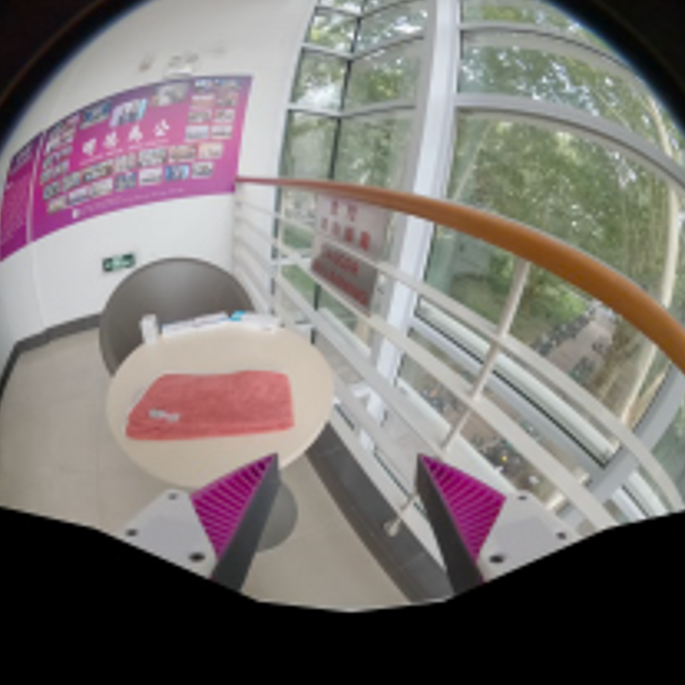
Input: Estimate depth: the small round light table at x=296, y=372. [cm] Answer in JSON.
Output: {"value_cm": 72}
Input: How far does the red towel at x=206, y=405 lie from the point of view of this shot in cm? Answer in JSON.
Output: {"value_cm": 54}
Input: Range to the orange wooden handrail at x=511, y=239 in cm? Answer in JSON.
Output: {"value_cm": 37}
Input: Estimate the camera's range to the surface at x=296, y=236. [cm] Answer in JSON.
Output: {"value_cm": 292}
